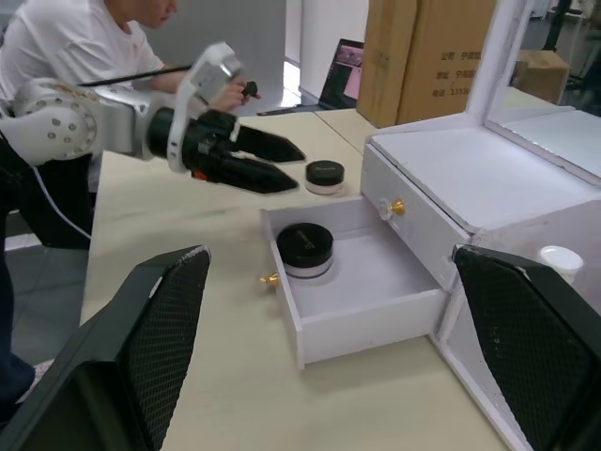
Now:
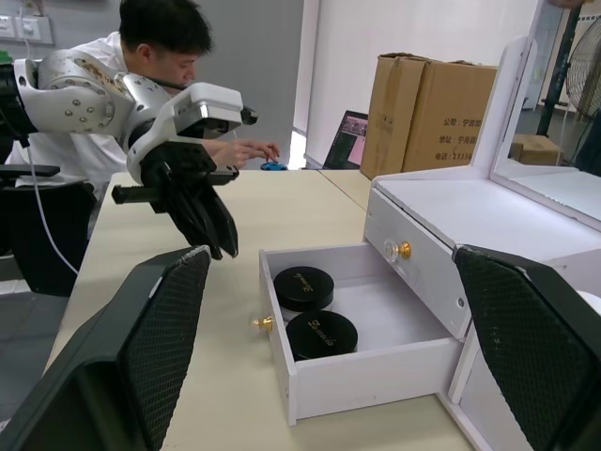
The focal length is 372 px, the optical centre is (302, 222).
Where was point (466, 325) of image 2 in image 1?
[454, 279]
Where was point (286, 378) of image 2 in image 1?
[294, 333]
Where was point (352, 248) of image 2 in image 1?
[349, 202]
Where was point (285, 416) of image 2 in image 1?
[293, 361]
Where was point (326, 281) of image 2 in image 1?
[326, 237]
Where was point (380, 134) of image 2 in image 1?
[376, 72]
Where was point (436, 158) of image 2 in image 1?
[433, 95]
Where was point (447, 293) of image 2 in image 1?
[437, 249]
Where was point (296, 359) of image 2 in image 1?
[301, 315]
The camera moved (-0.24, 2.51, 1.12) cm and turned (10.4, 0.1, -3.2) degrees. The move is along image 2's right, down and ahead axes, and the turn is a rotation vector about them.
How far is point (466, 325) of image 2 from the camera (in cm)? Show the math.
Same point in image 1: (454, 279)
Lens distortion: small
Corrected for the turn = (454, 279) rotated by (-10.4, -0.1, 3.2) degrees = (455, 360)
Disparity in y = 360 - 325 = 35 px
Pixels from centre = 360 - 222 = 138 px
Depth = (focal length * move down - pixels from centre * move ahead) / disparity = (372 * 2.51 - 138 * 1.12) / 35 = (933.72 - 154.56) / 35 = 779.16 / 35 = 22.3 cm
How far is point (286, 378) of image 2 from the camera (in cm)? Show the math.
Same point in image 1: (294, 333)
Lens distortion: small
Corrected for the turn = (294, 333) rotated by (-10.4, -0.1, 3.2) degrees = (284, 411)
Disparity in y = 411 - 378 = 33 px
Pixels from centre = 411 - 222 = 189 px
Depth = (focal length * move down - pixels from centre * move ahead) / disparity = (372 * 2.51 - 189 * 1.12) / 33 = (933.72 - 211.68) / 33 = 722.04 / 33 = 21.9 cm
